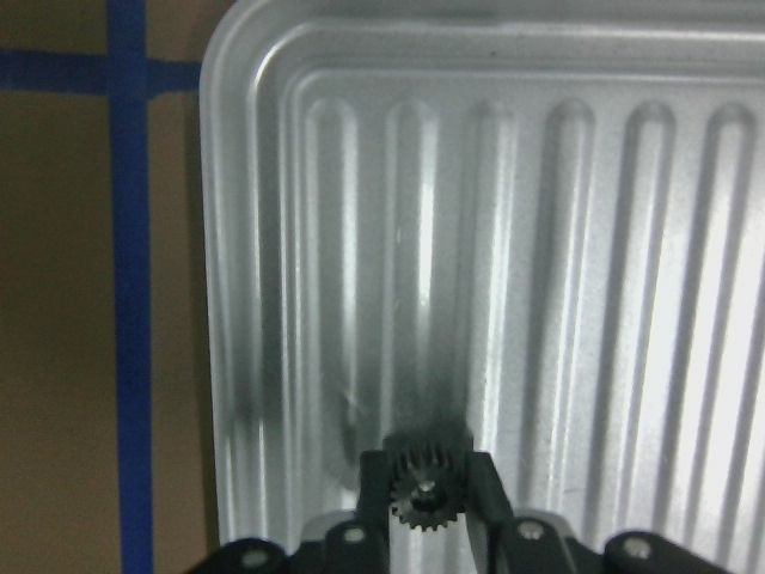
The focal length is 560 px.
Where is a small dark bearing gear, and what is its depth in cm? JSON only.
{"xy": [428, 487], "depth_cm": 14.8}
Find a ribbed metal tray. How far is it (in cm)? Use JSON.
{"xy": [484, 212], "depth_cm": 14.8}
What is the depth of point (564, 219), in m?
0.148
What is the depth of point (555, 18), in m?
0.138
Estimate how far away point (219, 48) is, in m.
0.131
